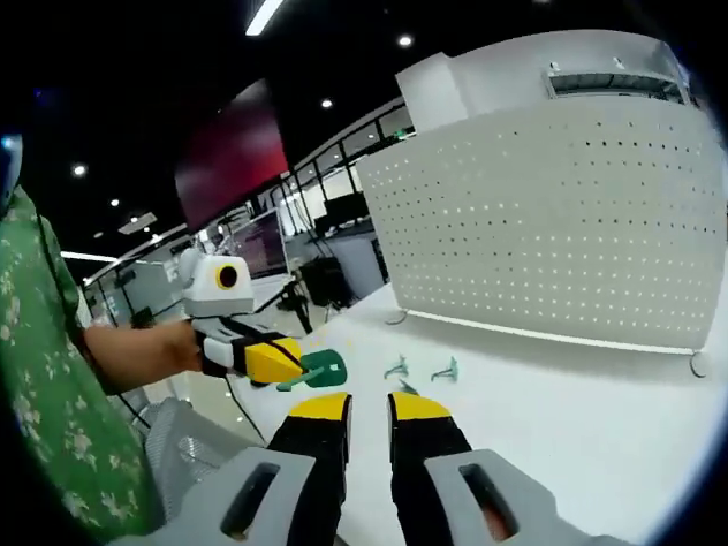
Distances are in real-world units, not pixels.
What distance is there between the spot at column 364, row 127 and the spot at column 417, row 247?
166.6 inches
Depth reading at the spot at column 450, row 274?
17.4 inches
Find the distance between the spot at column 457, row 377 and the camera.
13.2 inches
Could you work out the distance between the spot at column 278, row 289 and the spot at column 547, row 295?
28.3 inches
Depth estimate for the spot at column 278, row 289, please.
29.4 inches
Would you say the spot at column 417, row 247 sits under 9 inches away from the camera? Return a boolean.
false
